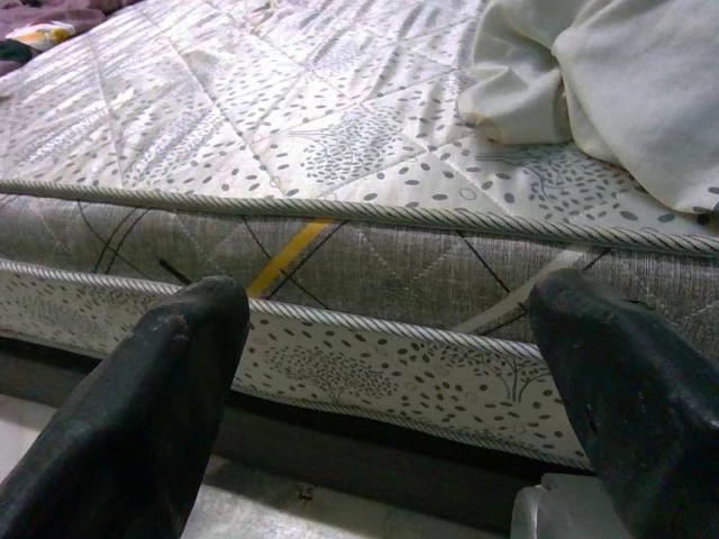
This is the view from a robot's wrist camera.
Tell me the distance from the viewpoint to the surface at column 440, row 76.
Maybe 389 mm.

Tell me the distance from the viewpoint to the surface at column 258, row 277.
Maybe 304 mm.

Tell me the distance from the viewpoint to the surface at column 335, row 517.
Maybe 539 mm.

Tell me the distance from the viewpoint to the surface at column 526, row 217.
Maybe 246 mm.

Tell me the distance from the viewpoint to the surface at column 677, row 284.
Maybe 220 mm.

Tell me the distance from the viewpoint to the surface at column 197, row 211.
Maybe 310 mm.

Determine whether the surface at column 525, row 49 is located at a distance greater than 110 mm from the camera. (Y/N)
Y

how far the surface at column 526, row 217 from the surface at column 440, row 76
Roughly 198 mm in a straight line.

